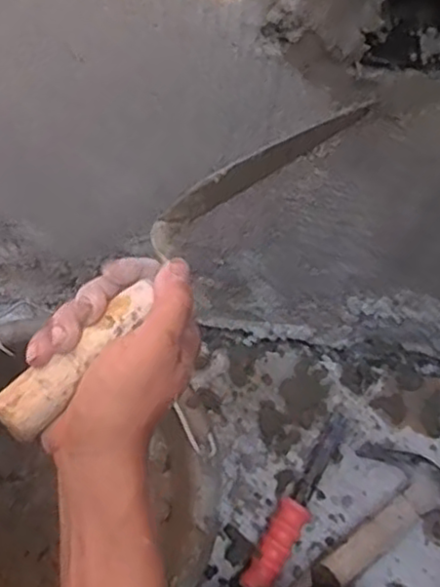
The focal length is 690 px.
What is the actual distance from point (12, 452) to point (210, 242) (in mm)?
283

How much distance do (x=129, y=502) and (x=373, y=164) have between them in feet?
0.983

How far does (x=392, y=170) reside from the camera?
1.697 feet

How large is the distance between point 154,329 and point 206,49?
191mm

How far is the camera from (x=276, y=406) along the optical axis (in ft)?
2.390

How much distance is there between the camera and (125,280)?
0.413 m

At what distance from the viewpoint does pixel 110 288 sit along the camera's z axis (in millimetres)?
413

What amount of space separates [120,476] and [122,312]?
90 millimetres

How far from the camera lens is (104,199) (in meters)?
0.615

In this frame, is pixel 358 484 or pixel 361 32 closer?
pixel 361 32

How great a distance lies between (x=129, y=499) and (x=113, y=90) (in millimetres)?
279

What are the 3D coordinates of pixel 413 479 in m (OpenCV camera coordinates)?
(0.185, 0.177, 0.698)

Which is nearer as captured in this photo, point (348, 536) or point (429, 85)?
point (429, 85)

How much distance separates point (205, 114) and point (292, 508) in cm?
38.7

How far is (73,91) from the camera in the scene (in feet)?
1.584

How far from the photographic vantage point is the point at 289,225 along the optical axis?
59.2 cm

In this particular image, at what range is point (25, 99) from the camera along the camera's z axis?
0.495 metres

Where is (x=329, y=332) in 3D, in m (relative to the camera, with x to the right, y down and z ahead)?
(0.115, 0.039, 0.750)

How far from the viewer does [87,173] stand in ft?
1.898

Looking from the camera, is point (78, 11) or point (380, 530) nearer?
point (78, 11)

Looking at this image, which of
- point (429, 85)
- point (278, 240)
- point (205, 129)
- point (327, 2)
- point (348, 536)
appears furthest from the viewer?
point (348, 536)

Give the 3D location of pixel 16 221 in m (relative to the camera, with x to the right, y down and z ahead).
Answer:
(-0.199, -0.070, 0.652)

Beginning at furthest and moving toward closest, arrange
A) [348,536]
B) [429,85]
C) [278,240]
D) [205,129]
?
[348,536]
[278,240]
[205,129]
[429,85]
